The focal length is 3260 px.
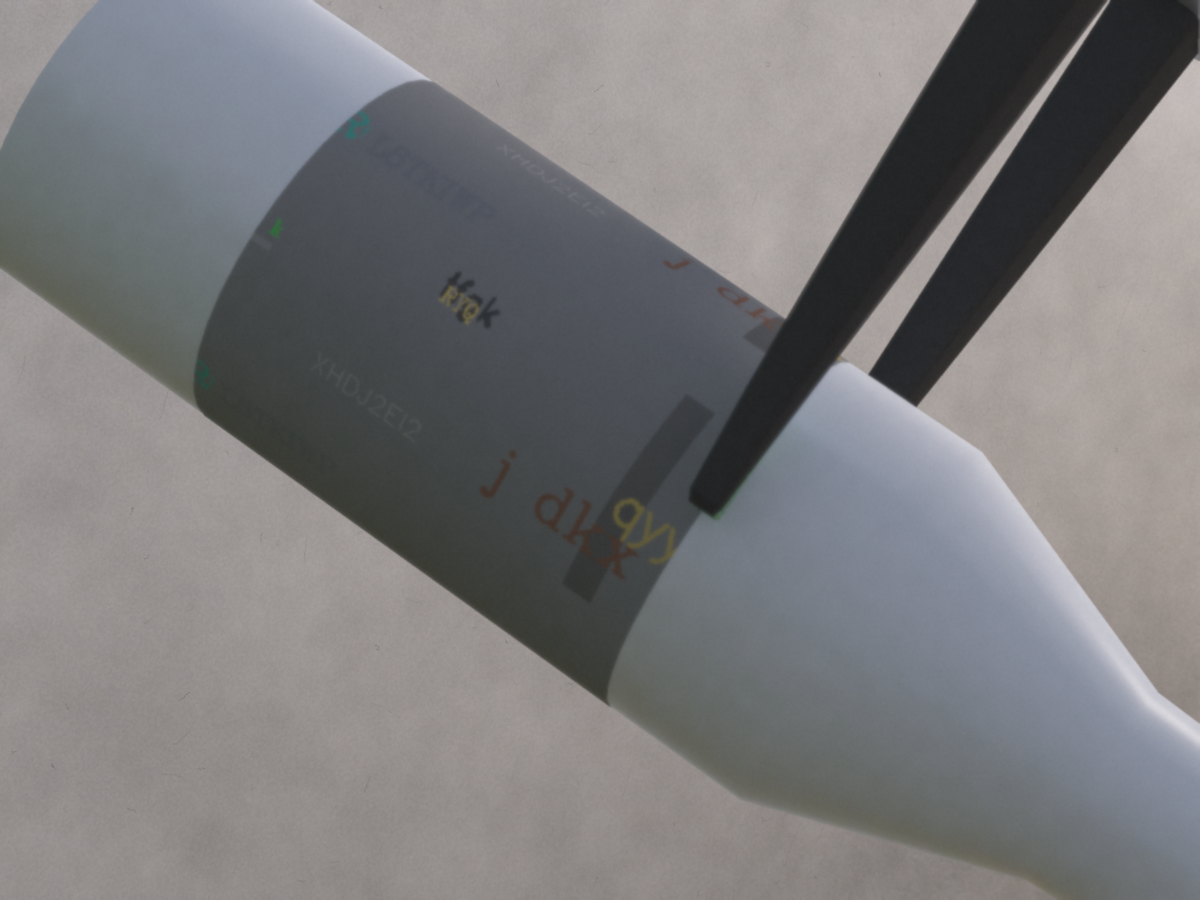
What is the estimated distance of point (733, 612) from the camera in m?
0.437

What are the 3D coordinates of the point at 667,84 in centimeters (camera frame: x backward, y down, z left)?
(-82.2, -9.2, -1.7)

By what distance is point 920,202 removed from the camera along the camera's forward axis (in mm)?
419

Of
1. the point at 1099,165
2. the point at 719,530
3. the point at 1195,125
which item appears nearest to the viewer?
the point at 719,530

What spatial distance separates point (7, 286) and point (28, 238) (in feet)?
0.828

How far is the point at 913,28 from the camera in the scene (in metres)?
0.868

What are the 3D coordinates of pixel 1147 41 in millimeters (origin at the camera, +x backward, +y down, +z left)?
(-500, -63, -84)

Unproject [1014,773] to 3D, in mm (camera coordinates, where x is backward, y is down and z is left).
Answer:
(-438, 43, -56)

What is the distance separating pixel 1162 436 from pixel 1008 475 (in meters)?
0.062

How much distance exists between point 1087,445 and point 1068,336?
0.114 feet

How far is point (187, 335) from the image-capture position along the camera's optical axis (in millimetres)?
464

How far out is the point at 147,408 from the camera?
74.8 cm

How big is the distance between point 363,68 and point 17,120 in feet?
0.164

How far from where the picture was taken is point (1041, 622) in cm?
44.1

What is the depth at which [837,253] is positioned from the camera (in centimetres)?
42.2

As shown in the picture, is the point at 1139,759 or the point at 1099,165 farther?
the point at 1099,165

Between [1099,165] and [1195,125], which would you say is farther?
[1195,125]

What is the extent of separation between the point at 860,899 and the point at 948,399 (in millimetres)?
144

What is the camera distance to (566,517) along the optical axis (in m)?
0.444

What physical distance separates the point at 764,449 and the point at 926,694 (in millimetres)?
40

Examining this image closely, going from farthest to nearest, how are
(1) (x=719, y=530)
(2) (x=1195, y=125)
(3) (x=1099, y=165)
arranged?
(2) (x=1195, y=125) > (3) (x=1099, y=165) > (1) (x=719, y=530)

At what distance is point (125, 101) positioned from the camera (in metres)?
0.461
